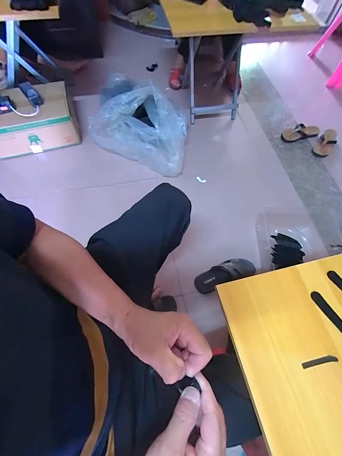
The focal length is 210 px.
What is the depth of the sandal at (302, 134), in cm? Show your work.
Edges: (280, 138), (319, 128)
Physical size ≈ 23.2 cm
Size in the image = √((319 − 280)² + (138 − 128)²) = 40 px
Distance = focal length × physical size ÷ size in the image = 210 × 23.2 ÷ 40 = 121.8 cm
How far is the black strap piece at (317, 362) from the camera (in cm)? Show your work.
Edges: (301, 365), (337, 357)
Physical size ≈ 6.0 cm
Size in the image = √((337 − 301)² + (365 − 357)²) = 37 px
Distance = focal length × physical size ÷ size in the image = 210 × 6.0 ÷ 37 = 34.1 cm
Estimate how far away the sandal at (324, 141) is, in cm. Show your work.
Edges: (334, 130), (316, 156)
Physical size ≈ 18.3 cm
Size in the image = √((334 − 316)² + (156 − 130)²) = 32 px
Distance = focal length × physical size ÷ size in the image = 210 × 18.3 ÷ 32 = 120.1 cm
